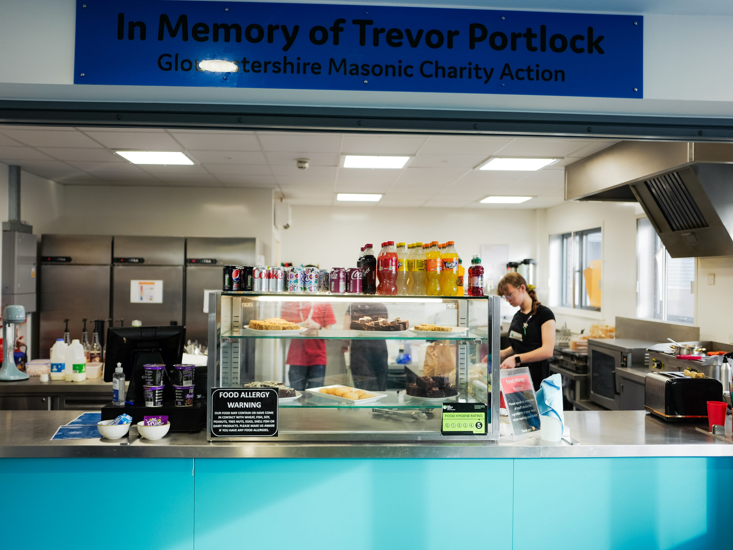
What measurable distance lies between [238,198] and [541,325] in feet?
13.9

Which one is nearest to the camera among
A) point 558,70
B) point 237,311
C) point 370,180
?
point 558,70

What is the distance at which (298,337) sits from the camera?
227cm

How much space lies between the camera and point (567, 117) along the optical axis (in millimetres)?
2038

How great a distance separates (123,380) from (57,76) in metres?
1.31

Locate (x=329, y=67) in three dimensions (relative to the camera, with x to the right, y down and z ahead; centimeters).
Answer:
(-13, -74, 187)

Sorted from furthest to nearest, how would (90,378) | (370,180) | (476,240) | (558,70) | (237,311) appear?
(476,240)
(370,180)
(90,378)
(237,311)
(558,70)

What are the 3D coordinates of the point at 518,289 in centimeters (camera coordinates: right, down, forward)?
(117, 11, 404)

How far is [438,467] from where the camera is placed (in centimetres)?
215

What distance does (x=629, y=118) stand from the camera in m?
2.09

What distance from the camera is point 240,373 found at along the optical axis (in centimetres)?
228

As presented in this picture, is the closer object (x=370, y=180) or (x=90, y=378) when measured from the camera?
(x=90, y=378)

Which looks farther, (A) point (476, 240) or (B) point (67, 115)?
(A) point (476, 240)

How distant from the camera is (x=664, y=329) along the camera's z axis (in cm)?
497

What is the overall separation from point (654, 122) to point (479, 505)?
1.70 metres

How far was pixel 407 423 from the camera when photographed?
2275mm

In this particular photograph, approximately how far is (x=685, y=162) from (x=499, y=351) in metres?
1.93

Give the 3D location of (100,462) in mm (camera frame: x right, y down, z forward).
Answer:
(-1065, 753, 2096)

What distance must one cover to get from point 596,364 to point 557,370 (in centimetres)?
77

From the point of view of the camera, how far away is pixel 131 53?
6.02 ft

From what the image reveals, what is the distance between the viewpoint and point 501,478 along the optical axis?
85.2 inches

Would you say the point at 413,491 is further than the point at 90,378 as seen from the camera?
No

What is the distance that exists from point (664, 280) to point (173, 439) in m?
5.09
